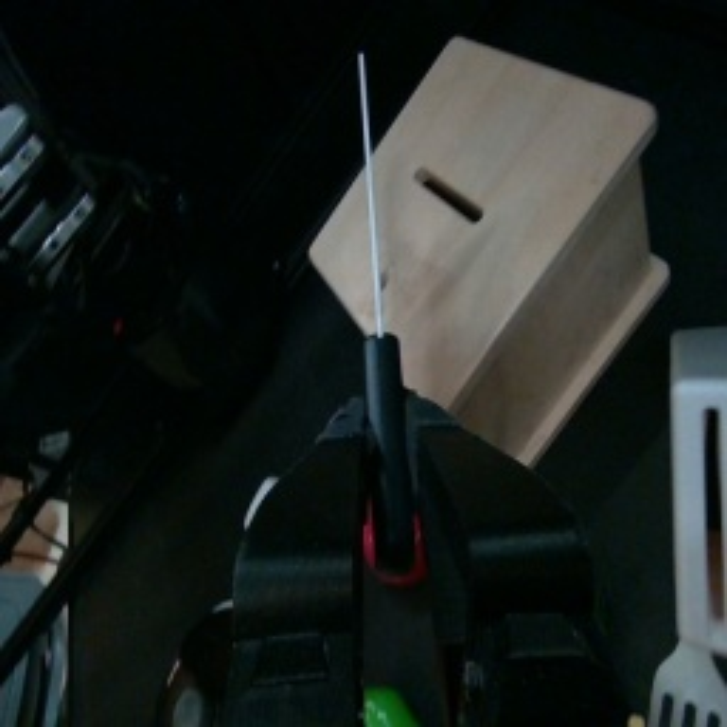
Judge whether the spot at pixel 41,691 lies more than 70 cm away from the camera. no
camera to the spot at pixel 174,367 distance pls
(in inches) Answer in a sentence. The camera is separated from the spot at pixel 174,367 by 17.7 in.
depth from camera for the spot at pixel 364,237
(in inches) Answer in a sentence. Looking through the camera, the spot at pixel 364,237 is about 11.0 in away.
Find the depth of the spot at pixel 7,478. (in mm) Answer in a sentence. Relative to the camera, the spot at pixel 7,478 sits at a depth of 653 mm.
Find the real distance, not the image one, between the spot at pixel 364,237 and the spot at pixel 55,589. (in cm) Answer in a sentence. In the real scene, the spot at pixel 364,237 and the spot at pixel 55,589 are separated by 52.4 cm, point to point.
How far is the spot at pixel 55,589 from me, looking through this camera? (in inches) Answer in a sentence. The distance between the lens and the spot at pixel 55,589 is 21.0 in.
